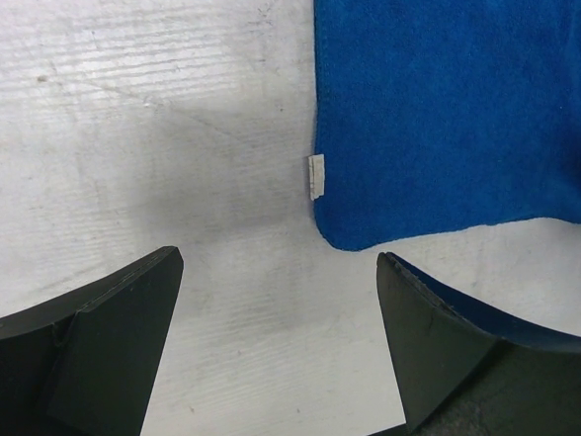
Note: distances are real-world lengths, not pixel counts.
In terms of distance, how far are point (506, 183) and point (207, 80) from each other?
0.20 m

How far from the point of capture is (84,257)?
20.2cm

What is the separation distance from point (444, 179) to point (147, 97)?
0.18 meters

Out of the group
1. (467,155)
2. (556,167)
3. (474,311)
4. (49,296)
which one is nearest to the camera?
(474,311)

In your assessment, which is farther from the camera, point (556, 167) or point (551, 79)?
point (556, 167)

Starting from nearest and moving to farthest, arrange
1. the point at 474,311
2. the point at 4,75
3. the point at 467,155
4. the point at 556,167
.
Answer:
the point at 474,311 < the point at 4,75 < the point at 467,155 < the point at 556,167

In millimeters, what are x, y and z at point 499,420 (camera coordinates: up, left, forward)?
(-33, -34, 63)

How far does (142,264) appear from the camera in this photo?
0.402ft

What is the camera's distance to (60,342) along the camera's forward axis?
0.07 meters

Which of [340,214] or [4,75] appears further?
[340,214]

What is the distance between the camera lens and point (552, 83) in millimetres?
244

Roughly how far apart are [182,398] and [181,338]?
0.04 meters

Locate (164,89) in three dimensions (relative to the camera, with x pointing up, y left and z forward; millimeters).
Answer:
(63, 62, 190)

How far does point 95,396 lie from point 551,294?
0.33 m

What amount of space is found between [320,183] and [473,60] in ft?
0.38

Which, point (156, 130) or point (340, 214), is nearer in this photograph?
point (156, 130)

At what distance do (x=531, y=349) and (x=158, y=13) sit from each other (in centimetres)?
19.5

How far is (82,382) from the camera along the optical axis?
3.24 inches

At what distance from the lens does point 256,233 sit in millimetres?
223

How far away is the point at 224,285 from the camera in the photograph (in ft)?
0.74

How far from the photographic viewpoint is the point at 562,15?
0.763 feet

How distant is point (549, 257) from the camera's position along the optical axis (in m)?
0.29

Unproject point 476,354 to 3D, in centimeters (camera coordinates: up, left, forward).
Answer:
(-2.4, -3.3, 6.9)
